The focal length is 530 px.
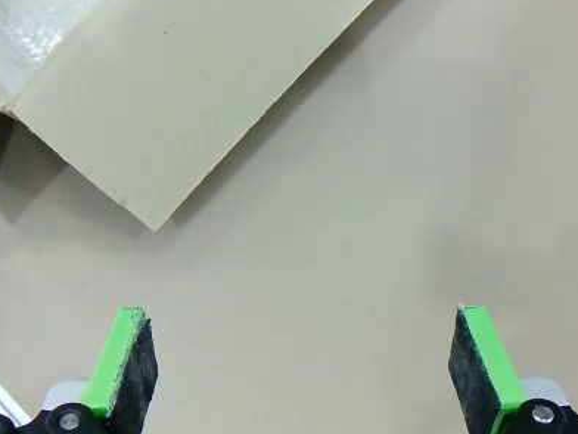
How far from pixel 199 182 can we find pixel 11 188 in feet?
0.572

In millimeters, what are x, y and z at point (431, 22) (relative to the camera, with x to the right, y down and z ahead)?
(103, -143, 366)

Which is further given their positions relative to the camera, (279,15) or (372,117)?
(372,117)

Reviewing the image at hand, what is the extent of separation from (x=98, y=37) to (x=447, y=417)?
33.4 centimetres

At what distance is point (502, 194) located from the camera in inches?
13.73

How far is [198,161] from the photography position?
0.345 metres

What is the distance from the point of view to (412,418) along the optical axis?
1.123 ft

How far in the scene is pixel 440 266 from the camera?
35.0 cm

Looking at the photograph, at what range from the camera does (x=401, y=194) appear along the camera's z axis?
35.7 centimetres

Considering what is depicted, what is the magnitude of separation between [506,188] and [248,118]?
0.599 feet

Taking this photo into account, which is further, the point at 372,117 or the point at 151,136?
the point at 372,117

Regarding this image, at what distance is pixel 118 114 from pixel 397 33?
204 millimetres

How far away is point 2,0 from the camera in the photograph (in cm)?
40.7

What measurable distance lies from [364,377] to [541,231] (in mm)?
158

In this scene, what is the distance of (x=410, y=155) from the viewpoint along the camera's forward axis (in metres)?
0.359

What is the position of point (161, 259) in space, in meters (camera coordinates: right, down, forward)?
(-0.091, 0.030, 0.375)

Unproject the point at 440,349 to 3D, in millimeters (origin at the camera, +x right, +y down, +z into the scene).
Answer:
(100, 90, 344)

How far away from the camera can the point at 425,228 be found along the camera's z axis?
353mm

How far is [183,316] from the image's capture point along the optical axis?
1.210 feet

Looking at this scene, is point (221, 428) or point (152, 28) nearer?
point (152, 28)

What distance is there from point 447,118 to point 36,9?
0.349 metres
